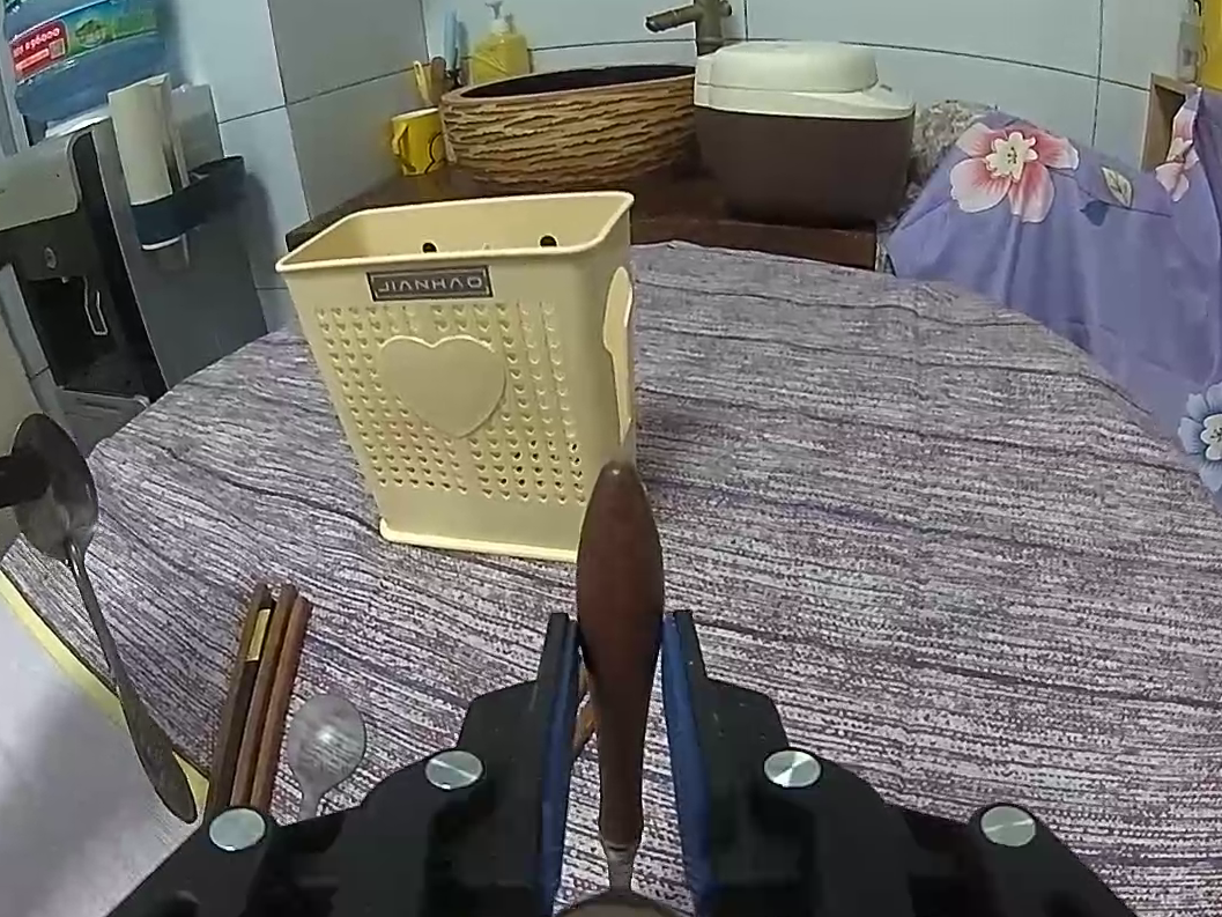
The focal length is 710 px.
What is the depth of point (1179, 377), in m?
0.619
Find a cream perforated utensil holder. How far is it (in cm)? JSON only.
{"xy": [472, 334], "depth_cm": 26.7}
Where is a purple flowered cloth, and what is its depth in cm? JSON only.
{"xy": [1191, 293], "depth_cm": 59.0}
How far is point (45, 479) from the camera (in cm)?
20.3
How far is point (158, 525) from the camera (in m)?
0.382
